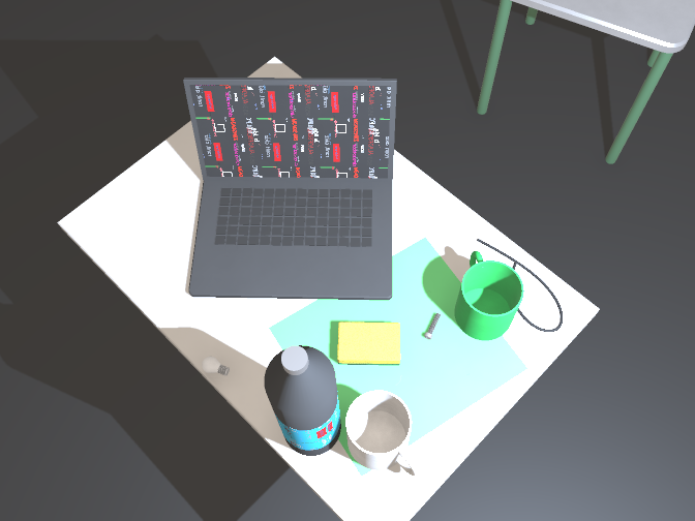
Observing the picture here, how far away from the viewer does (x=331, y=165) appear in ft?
4.147

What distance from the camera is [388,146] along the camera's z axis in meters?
1.230

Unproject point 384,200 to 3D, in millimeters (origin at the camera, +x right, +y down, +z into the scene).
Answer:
(63, -104, 1271)

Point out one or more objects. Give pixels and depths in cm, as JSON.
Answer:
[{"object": "mug", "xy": [380, 431], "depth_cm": 110.0}, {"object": "sponge", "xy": [368, 343], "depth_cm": 114.0}, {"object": "bottle", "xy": [304, 399], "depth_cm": 86.8}, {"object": "laptop", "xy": [294, 187], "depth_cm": 128.6}]

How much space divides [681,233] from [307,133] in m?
1.178

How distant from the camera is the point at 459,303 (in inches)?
44.41

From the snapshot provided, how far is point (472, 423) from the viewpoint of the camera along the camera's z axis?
110.7 cm

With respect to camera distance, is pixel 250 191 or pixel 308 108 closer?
pixel 308 108

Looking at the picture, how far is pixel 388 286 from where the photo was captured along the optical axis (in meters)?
1.197

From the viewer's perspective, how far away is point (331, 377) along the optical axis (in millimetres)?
892

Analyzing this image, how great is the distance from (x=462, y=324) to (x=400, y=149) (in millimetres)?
996

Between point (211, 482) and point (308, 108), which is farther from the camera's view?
point (211, 482)

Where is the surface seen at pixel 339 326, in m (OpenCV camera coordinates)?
(-0.012, 0.103, 1.154)

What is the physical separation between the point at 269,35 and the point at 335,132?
1.173 meters

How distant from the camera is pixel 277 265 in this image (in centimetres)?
121.9

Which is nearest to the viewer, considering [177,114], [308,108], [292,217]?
[308,108]

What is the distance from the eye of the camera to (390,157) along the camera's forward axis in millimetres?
1248

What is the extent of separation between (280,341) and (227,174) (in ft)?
1.047
